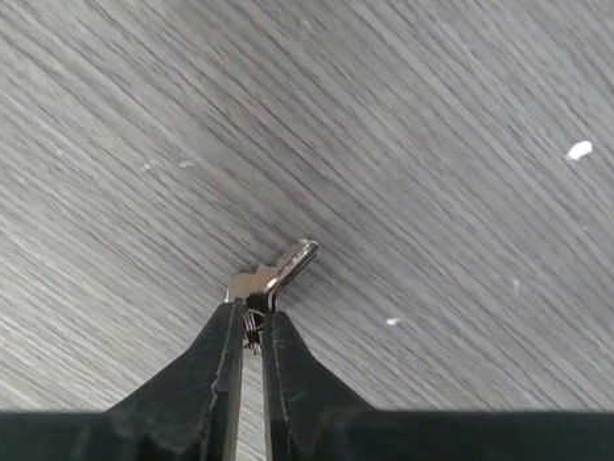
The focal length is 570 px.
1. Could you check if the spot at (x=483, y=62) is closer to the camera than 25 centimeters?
yes
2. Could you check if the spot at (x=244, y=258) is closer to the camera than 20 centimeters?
yes
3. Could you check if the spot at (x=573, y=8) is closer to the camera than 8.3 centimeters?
no
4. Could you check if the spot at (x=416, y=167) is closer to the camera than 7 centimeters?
no
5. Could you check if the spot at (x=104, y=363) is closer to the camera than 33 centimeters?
yes
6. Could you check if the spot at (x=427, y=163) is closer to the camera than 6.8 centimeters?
no
